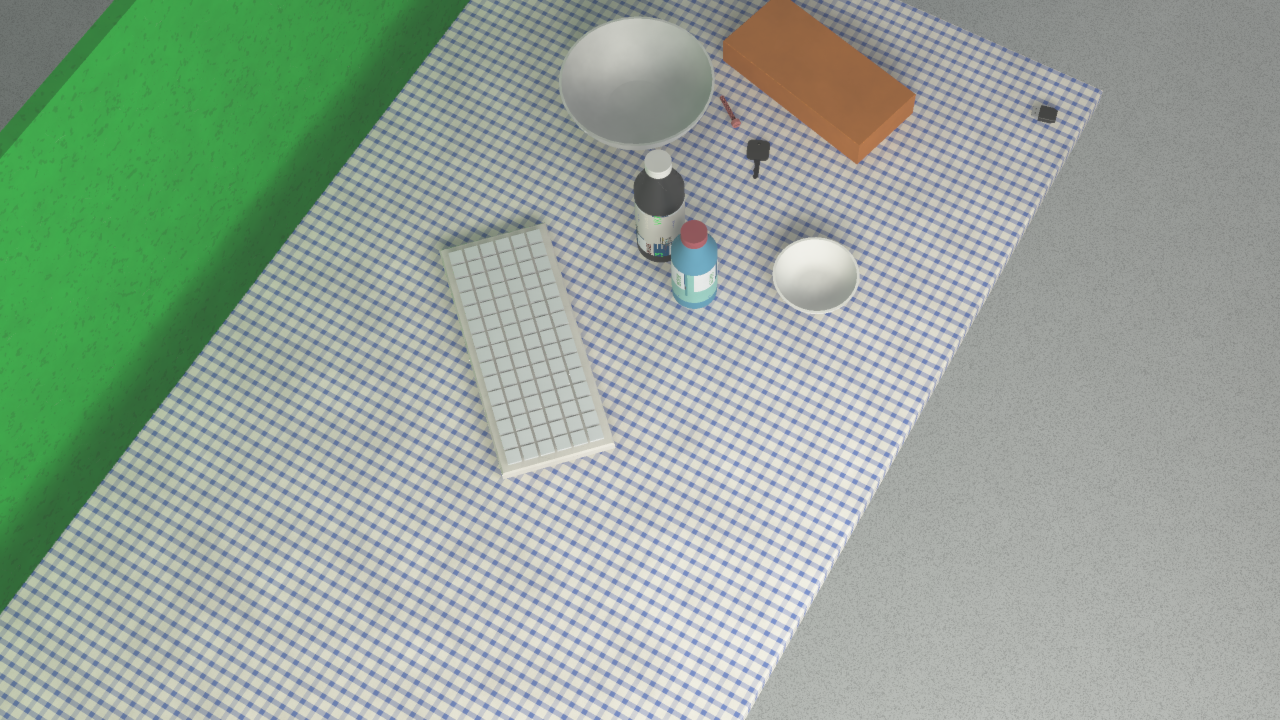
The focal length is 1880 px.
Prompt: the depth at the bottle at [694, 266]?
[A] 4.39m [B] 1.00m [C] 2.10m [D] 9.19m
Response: [C] 2.10m

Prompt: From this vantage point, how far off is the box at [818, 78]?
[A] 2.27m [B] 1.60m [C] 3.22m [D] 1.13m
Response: [A] 2.27m

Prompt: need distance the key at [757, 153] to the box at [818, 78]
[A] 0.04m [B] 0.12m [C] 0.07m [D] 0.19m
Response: [B] 0.12m

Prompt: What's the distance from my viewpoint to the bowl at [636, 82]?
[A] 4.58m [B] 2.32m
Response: [B] 2.32m

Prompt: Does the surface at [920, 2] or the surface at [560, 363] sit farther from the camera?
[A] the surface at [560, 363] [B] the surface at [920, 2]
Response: [B] the surface at [920, 2]

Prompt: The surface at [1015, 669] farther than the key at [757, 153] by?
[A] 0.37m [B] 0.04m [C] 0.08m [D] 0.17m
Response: [A] 0.37m

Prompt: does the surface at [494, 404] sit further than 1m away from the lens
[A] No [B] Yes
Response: [B] Yes

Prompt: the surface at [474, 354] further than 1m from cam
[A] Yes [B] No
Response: [A] Yes

